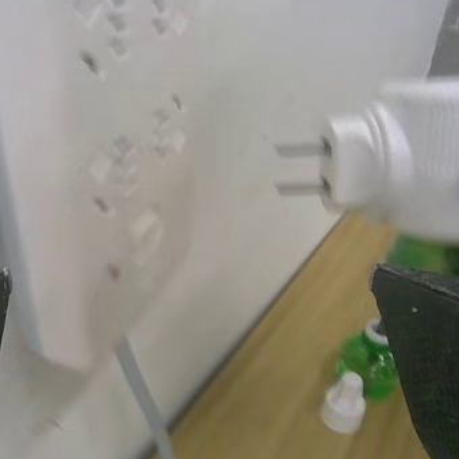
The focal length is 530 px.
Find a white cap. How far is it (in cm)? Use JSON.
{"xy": [343, 404], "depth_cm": 34.1}
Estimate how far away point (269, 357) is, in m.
0.40
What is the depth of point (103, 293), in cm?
17.4
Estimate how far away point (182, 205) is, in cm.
20.9
